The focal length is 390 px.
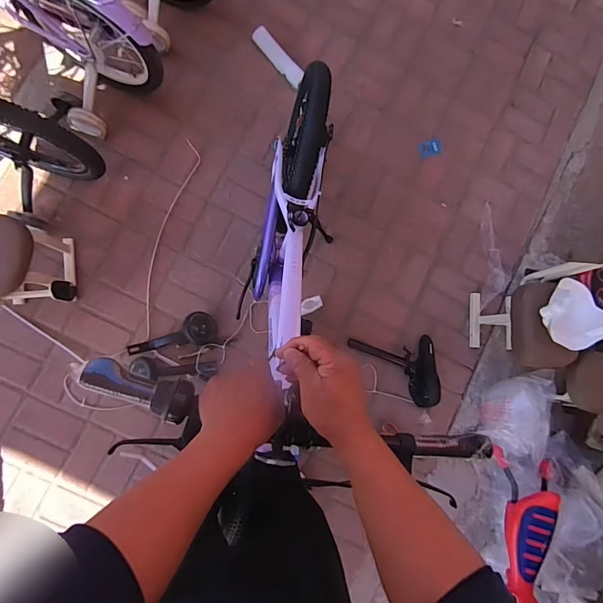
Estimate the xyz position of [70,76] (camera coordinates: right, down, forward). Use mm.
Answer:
(-751, -730, 1268)

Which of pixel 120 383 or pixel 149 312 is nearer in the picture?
pixel 120 383

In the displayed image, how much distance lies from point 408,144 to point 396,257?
42.0 centimetres

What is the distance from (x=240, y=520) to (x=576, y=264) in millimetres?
1075

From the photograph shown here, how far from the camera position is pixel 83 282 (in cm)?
126.0

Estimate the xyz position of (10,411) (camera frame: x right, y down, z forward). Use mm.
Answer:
(-916, 345, 1225)

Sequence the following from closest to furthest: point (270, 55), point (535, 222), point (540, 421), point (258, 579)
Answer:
1. point (258, 579)
2. point (540, 421)
3. point (270, 55)
4. point (535, 222)

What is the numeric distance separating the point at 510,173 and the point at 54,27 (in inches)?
61.12

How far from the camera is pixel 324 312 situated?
1348 millimetres

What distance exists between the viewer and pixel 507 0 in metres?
1.504

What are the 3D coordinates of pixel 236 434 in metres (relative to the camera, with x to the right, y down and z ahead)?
(-0.072, 0.148, 0.433)

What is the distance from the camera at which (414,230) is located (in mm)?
1409

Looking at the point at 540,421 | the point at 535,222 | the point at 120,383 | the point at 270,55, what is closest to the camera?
the point at 120,383

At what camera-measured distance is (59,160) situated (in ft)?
3.987

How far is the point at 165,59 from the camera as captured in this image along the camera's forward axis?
1294 millimetres

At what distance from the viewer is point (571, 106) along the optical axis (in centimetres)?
153.0

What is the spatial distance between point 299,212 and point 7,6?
102.5cm

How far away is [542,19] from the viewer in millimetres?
1501

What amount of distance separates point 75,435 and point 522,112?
1944mm

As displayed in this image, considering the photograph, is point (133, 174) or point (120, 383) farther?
point (133, 174)

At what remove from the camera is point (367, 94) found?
1.409m

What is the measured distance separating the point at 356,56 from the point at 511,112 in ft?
2.050

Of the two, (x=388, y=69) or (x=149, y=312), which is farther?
(x=388, y=69)
